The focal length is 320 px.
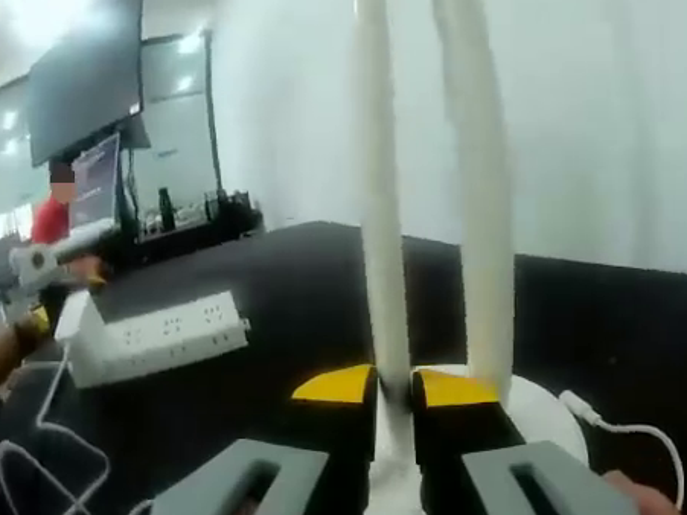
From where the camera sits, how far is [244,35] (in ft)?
4.105

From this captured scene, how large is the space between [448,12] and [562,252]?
35.6 cm

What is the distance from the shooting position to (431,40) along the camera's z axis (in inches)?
15.66

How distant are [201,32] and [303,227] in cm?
258.5

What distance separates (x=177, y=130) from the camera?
2.360m

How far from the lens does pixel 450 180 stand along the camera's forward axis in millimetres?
462

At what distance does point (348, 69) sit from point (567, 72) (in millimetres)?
480

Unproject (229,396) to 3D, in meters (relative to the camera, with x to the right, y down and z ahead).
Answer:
(-0.087, 0.104, 0.214)

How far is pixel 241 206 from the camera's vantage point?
1493 millimetres

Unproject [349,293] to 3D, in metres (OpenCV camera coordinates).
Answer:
(0.006, 0.041, 0.368)

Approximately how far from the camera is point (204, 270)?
589 millimetres

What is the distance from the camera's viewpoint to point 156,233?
1388 millimetres

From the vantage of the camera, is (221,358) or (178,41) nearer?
(221,358)

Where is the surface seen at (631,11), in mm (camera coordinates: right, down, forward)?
(279, -243, 147)

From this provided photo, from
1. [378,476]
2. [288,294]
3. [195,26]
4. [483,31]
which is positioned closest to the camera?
[483,31]

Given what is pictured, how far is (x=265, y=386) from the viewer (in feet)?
0.732

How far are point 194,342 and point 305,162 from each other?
2.483 feet

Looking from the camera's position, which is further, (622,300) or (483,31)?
(622,300)

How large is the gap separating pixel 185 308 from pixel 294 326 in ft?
0.389

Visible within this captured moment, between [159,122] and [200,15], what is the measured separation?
99.4 centimetres

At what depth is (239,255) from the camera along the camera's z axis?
2.169 ft

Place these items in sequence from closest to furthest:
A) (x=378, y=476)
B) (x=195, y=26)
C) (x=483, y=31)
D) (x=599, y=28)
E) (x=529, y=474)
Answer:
(x=529, y=474), (x=483, y=31), (x=378, y=476), (x=599, y=28), (x=195, y=26)

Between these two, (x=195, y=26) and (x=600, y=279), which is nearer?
(x=600, y=279)
